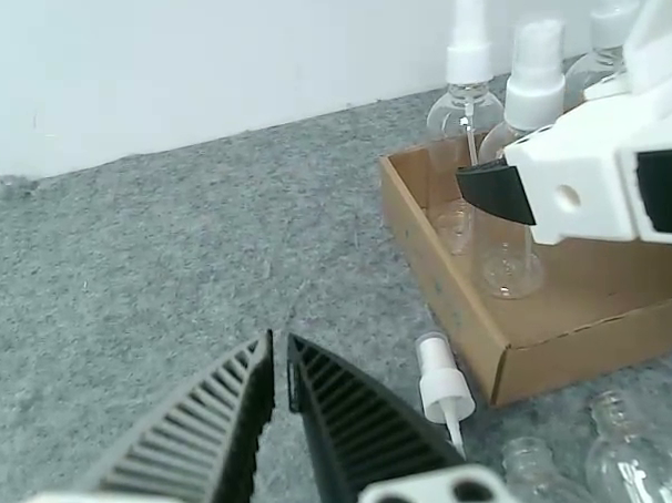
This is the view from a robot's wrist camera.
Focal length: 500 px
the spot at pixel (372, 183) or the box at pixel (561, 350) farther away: the spot at pixel (372, 183)
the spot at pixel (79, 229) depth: 35.8 cm
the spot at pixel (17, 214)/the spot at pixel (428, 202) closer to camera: the spot at pixel (428, 202)
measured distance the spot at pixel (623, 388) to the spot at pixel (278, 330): 17.1 cm
